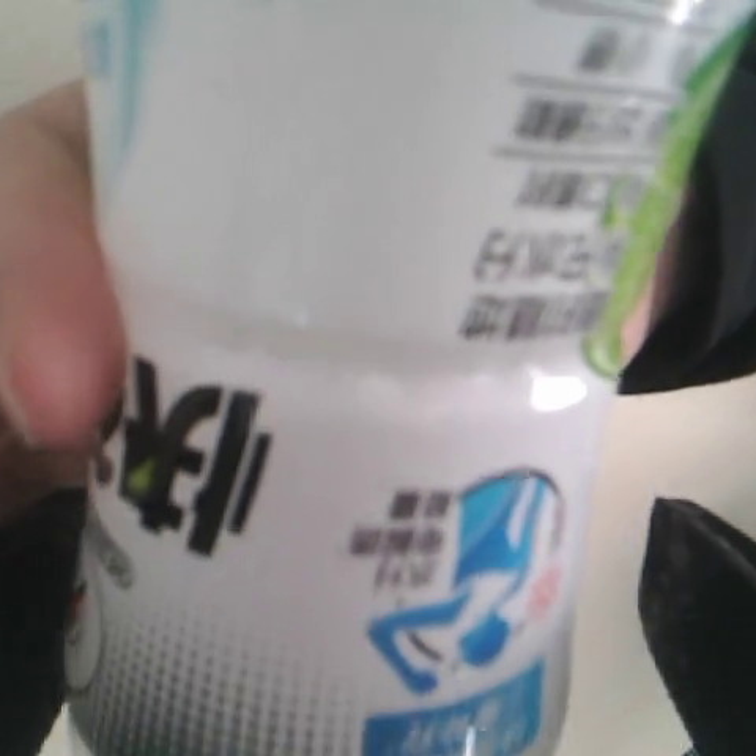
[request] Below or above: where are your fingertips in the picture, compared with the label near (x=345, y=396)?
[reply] below
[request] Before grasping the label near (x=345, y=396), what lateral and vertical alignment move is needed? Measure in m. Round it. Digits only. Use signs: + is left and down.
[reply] (0.00, -0.04)
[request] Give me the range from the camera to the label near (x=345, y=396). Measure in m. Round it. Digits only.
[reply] 0.07
